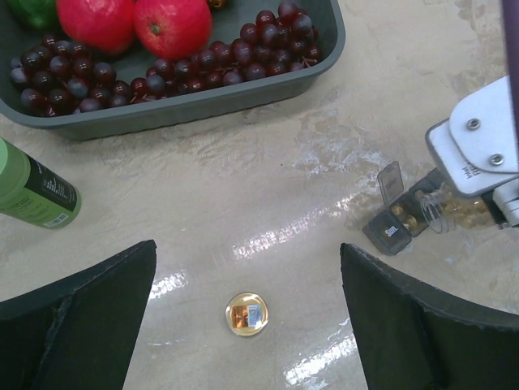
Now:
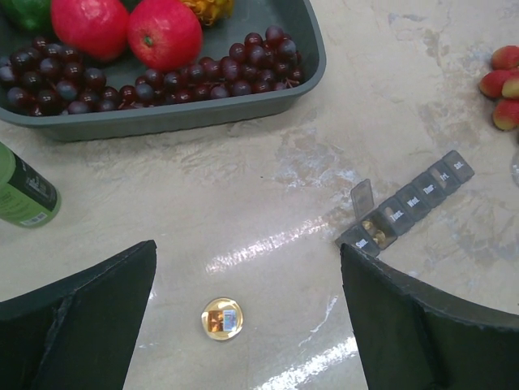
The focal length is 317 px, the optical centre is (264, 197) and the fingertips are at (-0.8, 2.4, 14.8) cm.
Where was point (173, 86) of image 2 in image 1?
[184, 75]
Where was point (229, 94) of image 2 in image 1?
[242, 79]
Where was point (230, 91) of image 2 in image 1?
[244, 76]
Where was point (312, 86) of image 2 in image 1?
[331, 64]
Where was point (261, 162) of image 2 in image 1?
[280, 149]
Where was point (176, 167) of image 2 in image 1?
[192, 160]
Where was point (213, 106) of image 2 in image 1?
[226, 94]
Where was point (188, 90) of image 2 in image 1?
[200, 78]
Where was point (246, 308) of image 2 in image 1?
[271, 302]
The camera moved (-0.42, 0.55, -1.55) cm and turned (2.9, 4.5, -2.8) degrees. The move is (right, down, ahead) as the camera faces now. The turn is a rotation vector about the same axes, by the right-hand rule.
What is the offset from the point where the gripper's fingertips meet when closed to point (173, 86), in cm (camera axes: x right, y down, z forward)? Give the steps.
In image 1: (184, 75)
Lens distortion: small
With the camera's turn undone = (184, 75) rotated by (-2.9, -4.5, 2.8) degrees = (164, 86)
Disparity in x = 164 - 173 = -9 px, too small to triangulate
Depth by eye ≈ 34.1 cm
Right of the camera = (x - centre x) · depth / focal length = (173 - 264) · 34.1 / 317 = -9.8 cm
Down from the camera = (y - centre y) · depth / focal length = (86 - 197) · 34.1 / 317 = -11.9 cm
From the fingertips = (right, down, depth) - fingertips = (-9.8, -11.9, 34.1) - (-0.8, 2.4, 14.8) = (-9.0, -14.3, 19.3) cm
Is that point where the fingertips would close? no
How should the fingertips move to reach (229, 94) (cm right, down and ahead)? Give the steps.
In image 1: (242, 79)
Lens distortion: small
With the camera's turn undone = (242, 79) rotated by (-2.9, -4.5, 2.8) degrees = (223, 95)
Disparity in x = 223 - 229 = -6 px, too small to triangulate
Depth by eye ≈ 34.0 cm
Right of the camera = (x - centre x) · depth / focal length = (229 - 264) · 34.0 / 317 = -3.8 cm
Down from the camera = (y - centre y) · depth / focal length = (94 - 197) · 34.0 / 317 = -11.0 cm
From the fingertips = (right, down, depth) - fingertips = (-3.8, -11.0, 34.0) - (-0.8, 2.4, 14.8) = (-3.0, -13.4, 19.2) cm
Is that point where the fingertips would close? no
